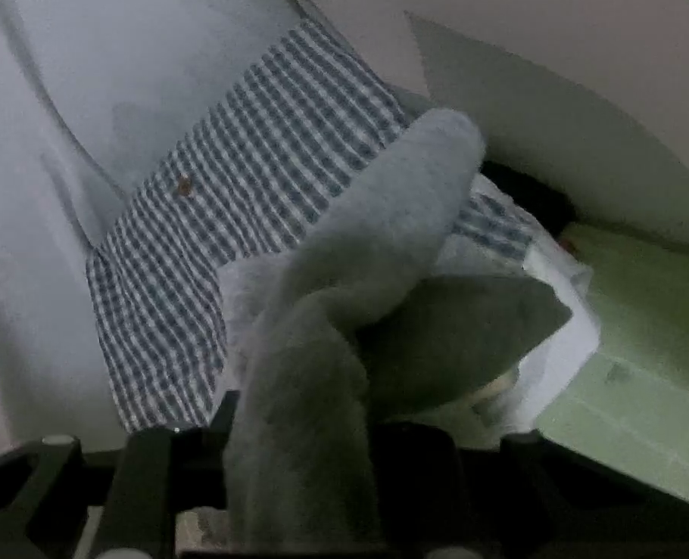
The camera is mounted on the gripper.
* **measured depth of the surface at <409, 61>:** 44.7 centimeters
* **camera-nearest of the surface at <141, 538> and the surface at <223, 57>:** the surface at <141, 538>
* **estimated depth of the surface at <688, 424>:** 29.9 centimeters
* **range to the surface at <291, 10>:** 47.8 centimeters
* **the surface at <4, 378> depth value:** 45.8 centimeters
